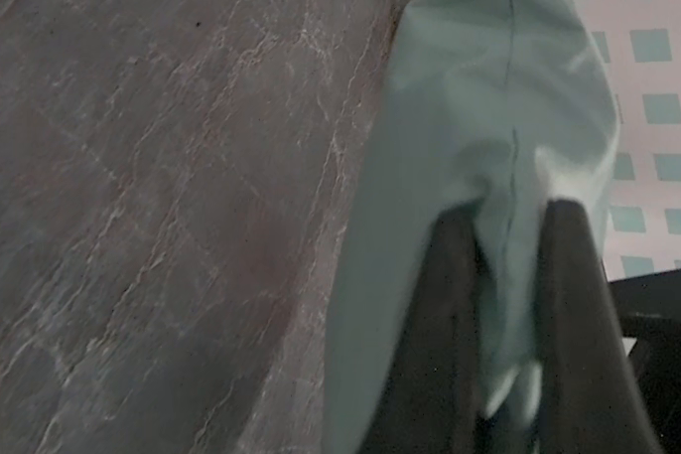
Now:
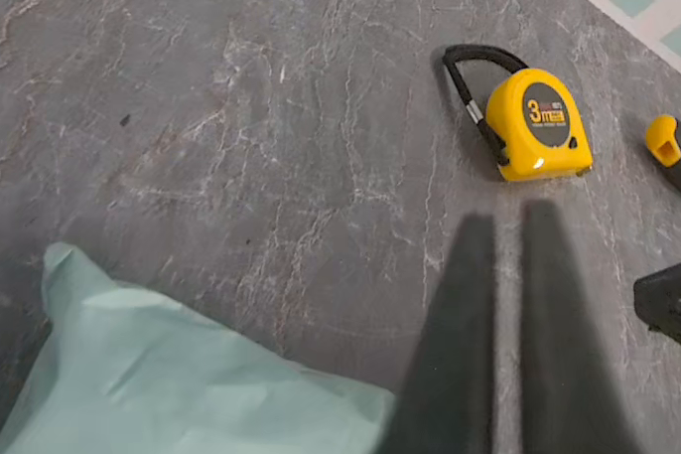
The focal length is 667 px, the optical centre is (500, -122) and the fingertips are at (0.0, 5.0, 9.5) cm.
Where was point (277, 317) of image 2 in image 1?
[197, 132]
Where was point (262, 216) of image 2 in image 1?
[220, 2]
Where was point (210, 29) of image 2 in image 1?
out of view
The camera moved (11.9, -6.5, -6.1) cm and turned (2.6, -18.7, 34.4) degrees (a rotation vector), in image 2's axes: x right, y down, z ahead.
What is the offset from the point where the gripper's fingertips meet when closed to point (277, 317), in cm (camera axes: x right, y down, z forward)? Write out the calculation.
In image 1: (197, 132)
Lens distortion: small
Without the rotation = (197, 132) rotated by (-2.6, 18.7, -34.4) degrees = (611, 214)
Parallax in x = 611 − 277 = 334 px
Pixels from centre = 611 − 500 = 111 px
Depth = (focal length × move right − pixels from centre × move ahead) / parallax = (667 × 11.9 − 111 × (-6.1)) / 334 = (7937.3 − (-677.1)) / 334 = 8614.4 / 334 = 25.8 cm
Right of the camera ≈ -8.7 cm
Down from the camera ≈ 15.9 cm
Offset = (right, down, depth) − fingertips = (-8.7, 15.9, 25.8) − (0.0, 5.0, 9.5) = (-8.7, 10.9, 16.3) cm
Is that point where the fingertips would close? no
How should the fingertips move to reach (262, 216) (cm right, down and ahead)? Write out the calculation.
In image 1: (220, 2)
Lens distortion: small
Without the rotation = (220, 2) rotated by (-2.6, 18.7, -34.4) degrees = (558, 93)
Parallax in x = 558 − 262 = 296 px
Pixels from centre = 558 − 500 = 58 px
Depth = (focal length × move right − pixels from centre × move ahead) / parallax = (667 × 11.9 − 58 × (-6.1)) / 296 = (7937.3 − (-353.8)) / 296 = 8291.1 / 296 = 28.0 cm
Right of the camera ≈ -10.0 cm
Down from the camera ≈ 13.3 cm
Offset = (right, down, depth) − fingertips = (-10.0, 13.3, 28.0) − (0.0, 5.0, 9.5) = (-10.0, 8.3, 18.5) cm
Is that point where the fingertips would close? no
